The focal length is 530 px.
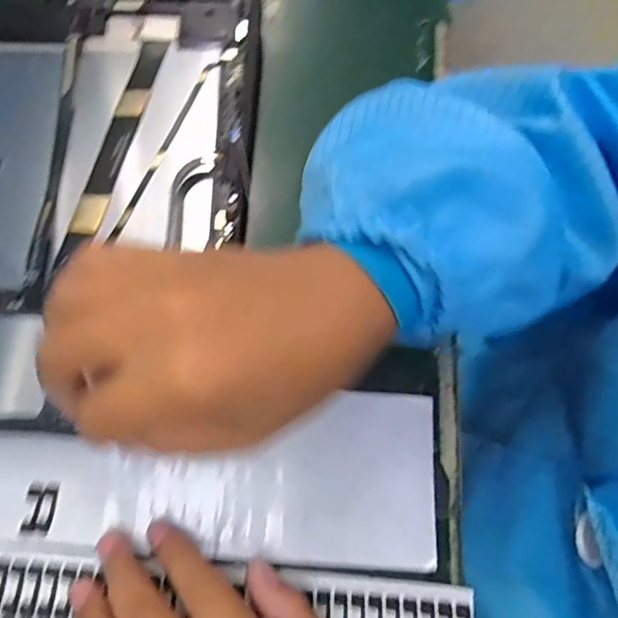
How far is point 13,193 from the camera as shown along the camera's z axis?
238 mm

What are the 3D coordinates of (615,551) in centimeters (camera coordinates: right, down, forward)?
(10.3, 8.2, 19.7)

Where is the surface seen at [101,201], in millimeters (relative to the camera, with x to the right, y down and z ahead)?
(-98, -51, 238)

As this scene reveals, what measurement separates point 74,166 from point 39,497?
15.2 cm

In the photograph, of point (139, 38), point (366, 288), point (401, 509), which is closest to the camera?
point (366, 288)

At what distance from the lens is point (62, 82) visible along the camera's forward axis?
0.254 m

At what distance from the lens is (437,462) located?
0.246m

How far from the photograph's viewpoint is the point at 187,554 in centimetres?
21.2

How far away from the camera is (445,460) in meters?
0.247

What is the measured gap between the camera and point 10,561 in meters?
0.216

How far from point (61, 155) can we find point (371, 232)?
0.531 feet

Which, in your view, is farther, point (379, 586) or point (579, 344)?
point (579, 344)

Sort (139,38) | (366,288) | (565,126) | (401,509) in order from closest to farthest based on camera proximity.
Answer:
(366,288), (565,126), (401,509), (139,38)

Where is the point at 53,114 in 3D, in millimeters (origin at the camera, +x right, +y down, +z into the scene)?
(-128, -97, 249)

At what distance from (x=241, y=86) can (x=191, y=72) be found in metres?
0.029

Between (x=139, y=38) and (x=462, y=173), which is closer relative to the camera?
(x=462, y=173)

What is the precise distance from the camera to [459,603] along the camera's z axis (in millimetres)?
229

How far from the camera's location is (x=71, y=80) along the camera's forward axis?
10.00 inches

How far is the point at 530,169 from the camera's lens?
19.6cm

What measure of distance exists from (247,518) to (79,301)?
0.123 m

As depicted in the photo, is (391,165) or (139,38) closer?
(391,165)

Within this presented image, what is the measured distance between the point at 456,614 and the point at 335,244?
15.8cm

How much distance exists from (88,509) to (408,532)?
5.43 inches
